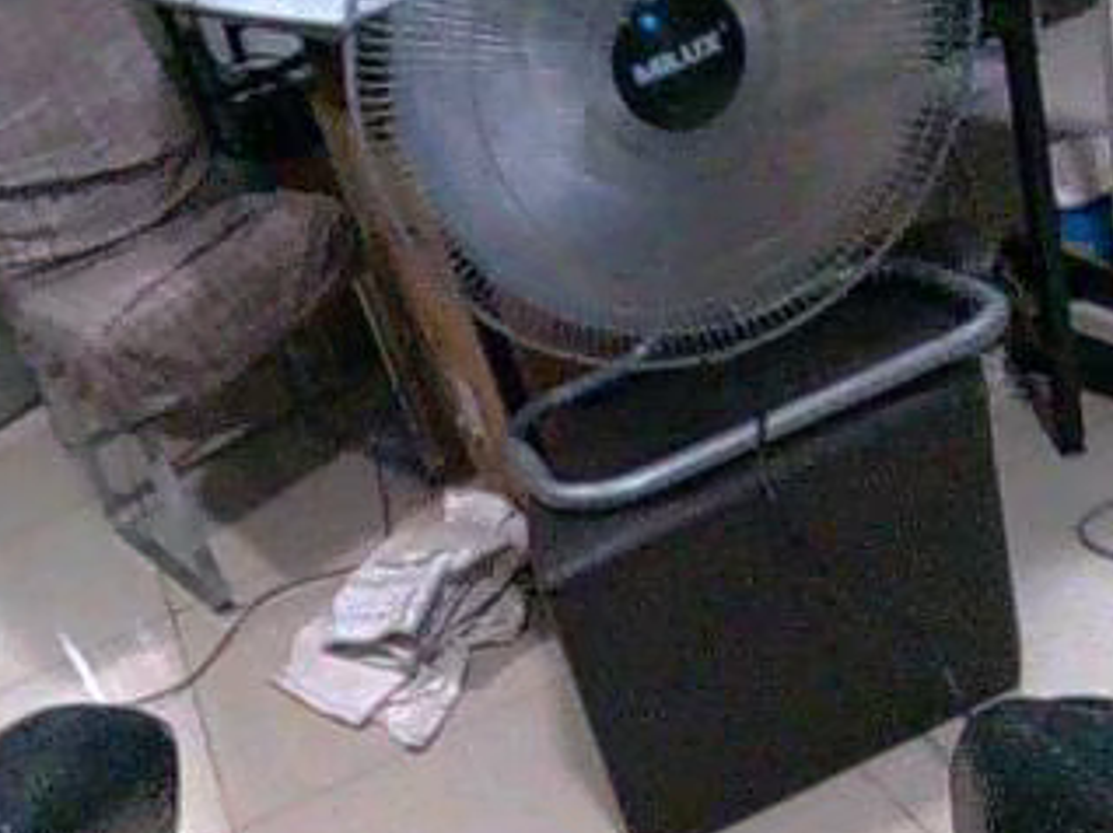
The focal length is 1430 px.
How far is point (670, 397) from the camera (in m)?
1.120
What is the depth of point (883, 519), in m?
1.063
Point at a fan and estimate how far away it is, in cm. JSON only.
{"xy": [666, 29], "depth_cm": 94.2}
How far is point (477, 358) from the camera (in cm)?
138.9
